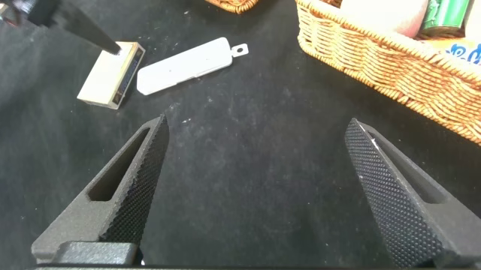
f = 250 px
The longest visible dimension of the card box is 10 cm.
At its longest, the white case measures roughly 13 cm.
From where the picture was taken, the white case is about 30 cm away.
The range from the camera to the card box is 33 cm.
